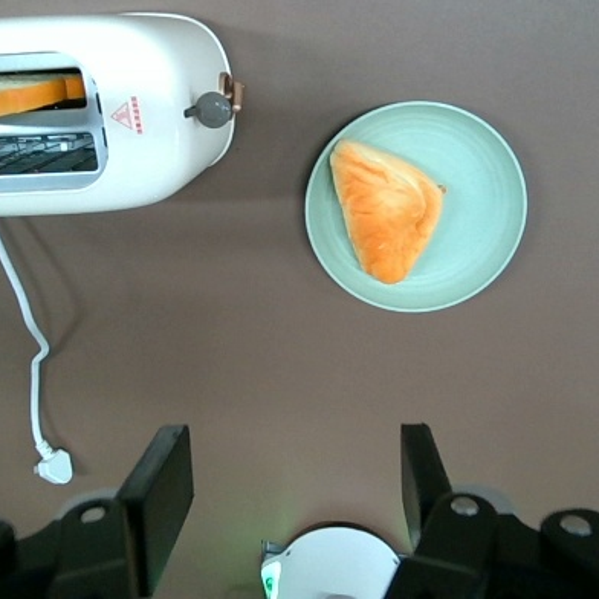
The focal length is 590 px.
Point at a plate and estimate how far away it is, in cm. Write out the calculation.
Pixel: (483, 249)
Endpoints: (304, 207), (526, 207)
Size in the image = 526 − 304 = 222 px
True size ≈ 20.3 cm
Distance = focal length × true size ÷ size in the image = 590 × 20.3 ÷ 222 = 54.0 cm
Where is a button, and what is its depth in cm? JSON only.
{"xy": [214, 107], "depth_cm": 39.6}
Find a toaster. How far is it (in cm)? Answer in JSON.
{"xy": [42, 112], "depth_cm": 39.0}
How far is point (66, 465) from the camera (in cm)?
66.9
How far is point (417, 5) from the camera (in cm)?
49.9
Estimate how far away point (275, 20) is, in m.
0.509
